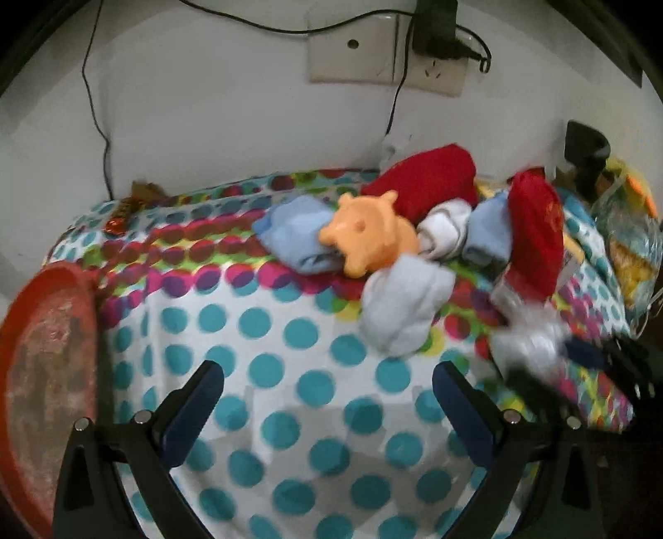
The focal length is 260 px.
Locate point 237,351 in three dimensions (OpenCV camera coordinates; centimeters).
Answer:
(-6.2, 4.5, 16.5)

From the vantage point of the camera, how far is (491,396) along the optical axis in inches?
5.59

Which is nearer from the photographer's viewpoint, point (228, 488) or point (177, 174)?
point (228, 488)

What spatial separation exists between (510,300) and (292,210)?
0.612 ft

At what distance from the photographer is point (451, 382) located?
8.9 cm

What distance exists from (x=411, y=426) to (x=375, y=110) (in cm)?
29.4

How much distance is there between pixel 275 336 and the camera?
172 mm

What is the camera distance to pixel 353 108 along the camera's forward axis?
0.22m

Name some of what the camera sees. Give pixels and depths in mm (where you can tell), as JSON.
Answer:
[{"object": "red bowl", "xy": [45, 356]}, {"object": "orange toy pig", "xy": [367, 234], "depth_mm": 149}, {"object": "polka-dot cloth", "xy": [257, 327], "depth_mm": 176}]

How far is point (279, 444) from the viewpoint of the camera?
130mm

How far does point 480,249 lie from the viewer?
7.17 inches

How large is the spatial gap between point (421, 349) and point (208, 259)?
0.19m

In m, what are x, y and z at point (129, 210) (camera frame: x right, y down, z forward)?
(-0.259, -0.099, 0.249)

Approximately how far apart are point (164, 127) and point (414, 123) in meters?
0.29

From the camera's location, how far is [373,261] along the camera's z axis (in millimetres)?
152

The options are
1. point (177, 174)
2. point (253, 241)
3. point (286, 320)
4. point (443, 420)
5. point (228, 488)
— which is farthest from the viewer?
point (177, 174)

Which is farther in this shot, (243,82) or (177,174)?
(177,174)

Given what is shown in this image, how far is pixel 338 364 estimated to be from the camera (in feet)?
0.53
